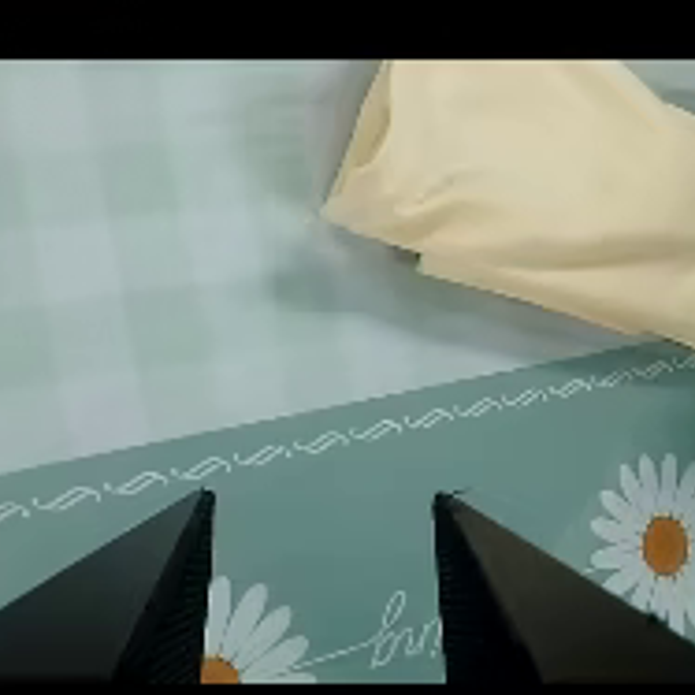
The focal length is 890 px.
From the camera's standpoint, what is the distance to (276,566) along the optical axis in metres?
0.46

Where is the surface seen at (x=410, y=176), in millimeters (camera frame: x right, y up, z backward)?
(36, 99, -520)

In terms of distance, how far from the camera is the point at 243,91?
497 millimetres

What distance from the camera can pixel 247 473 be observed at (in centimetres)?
46.4

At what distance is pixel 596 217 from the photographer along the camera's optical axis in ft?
1.87

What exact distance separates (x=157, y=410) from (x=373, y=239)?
159 mm

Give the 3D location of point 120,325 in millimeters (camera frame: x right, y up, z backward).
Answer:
(-114, 11, -450)

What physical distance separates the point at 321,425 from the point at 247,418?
0.139ft

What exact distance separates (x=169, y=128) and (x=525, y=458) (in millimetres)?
279

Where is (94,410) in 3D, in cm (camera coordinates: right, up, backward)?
(-12.5, -3.1, -43.8)

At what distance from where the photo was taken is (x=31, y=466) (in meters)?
0.42

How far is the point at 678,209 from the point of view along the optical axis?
0.59 metres

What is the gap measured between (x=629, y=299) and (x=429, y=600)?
0.23 m

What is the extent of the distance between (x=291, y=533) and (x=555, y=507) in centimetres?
17.1

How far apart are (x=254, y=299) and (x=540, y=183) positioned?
206 millimetres

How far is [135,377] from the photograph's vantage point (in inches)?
17.66

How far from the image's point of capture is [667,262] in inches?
23.08

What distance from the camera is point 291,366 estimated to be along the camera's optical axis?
0.48m
